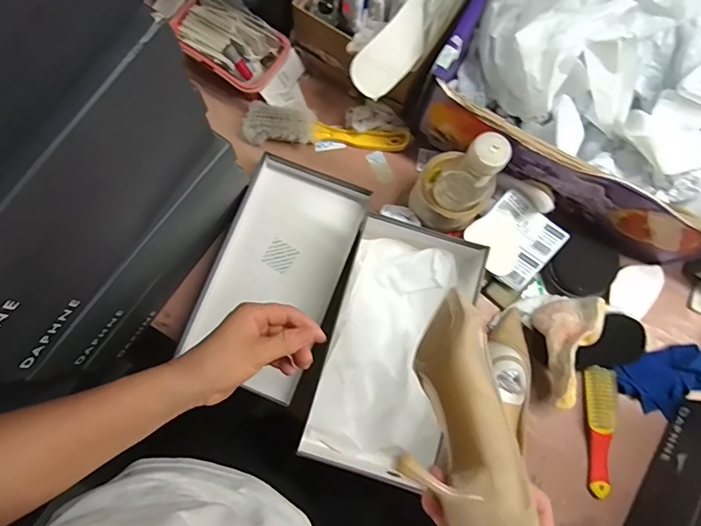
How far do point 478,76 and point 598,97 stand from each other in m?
0.151

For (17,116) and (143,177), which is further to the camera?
(143,177)

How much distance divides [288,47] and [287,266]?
308 mm

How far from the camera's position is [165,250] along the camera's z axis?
510mm

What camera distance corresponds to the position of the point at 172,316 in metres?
0.618

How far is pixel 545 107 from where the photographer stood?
1.898 feet

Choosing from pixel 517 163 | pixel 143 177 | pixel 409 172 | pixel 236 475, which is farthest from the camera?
pixel 409 172

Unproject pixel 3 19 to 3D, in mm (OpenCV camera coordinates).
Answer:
(-164, -115, 212)

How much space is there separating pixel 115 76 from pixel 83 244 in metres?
0.145

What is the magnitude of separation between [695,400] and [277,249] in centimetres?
57.0

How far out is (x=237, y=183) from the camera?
58.6 centimetres

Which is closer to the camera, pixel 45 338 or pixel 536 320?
pixel 45 338

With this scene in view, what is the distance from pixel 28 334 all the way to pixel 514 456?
38.7cm

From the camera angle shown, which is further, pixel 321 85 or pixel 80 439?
pixel 321 85

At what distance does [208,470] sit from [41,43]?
0.377 m

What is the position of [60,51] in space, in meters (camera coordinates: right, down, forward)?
(-0.163, -0.119, 0.254)

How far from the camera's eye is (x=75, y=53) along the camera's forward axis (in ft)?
0.870

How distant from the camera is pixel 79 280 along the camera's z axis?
39.1 centimetres

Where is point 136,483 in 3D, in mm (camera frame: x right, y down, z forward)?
(-188, 193, 398)

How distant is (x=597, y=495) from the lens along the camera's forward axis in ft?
1.987

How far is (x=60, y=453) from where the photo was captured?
334mm

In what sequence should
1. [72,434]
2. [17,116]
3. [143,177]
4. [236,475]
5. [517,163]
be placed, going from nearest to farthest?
[17,116] → [72,434] → [143,177] → [236,475] → [517,163]

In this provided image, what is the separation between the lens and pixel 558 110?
603 mm
